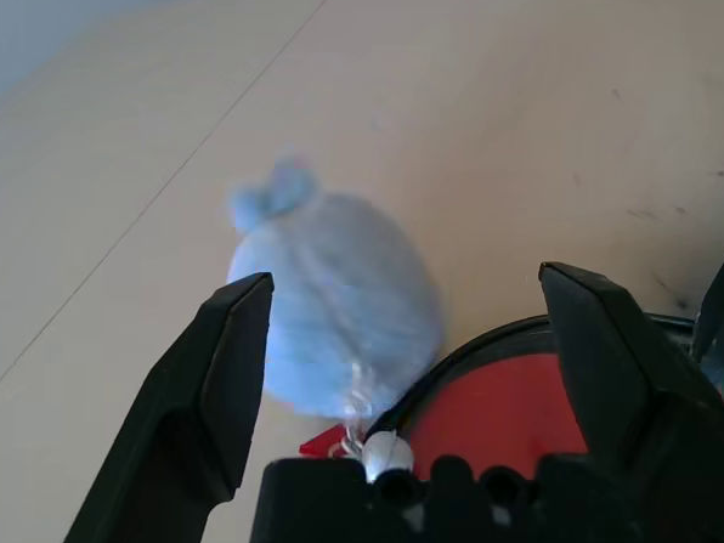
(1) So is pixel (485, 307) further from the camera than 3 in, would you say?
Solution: Yes.
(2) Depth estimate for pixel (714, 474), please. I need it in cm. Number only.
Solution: 6.4
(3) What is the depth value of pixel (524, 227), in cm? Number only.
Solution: 24.0
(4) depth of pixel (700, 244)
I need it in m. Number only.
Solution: 0.202
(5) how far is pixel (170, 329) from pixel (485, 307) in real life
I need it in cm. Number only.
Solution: 17.8
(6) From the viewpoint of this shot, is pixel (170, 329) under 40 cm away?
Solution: Yes.
